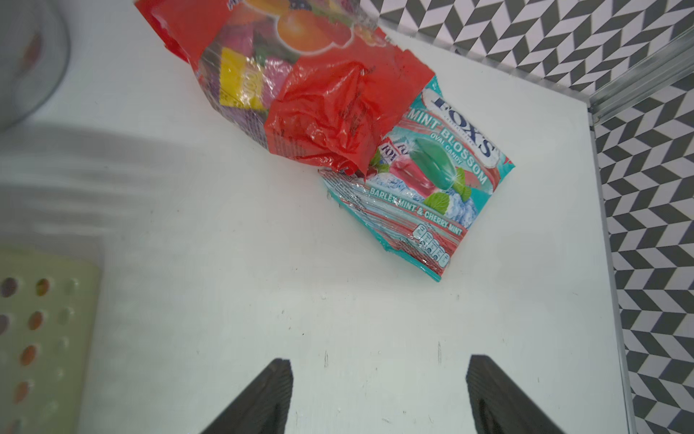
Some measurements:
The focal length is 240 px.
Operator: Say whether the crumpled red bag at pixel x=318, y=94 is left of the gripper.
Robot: Yes.
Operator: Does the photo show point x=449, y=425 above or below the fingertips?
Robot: Below.
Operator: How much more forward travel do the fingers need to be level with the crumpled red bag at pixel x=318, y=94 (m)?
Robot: 0.120 metres.
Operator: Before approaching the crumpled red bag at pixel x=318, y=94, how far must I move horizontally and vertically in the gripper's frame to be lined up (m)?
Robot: 0.031 metres left; 0.089 metres up.
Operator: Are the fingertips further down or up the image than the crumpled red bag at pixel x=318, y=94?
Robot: Down.
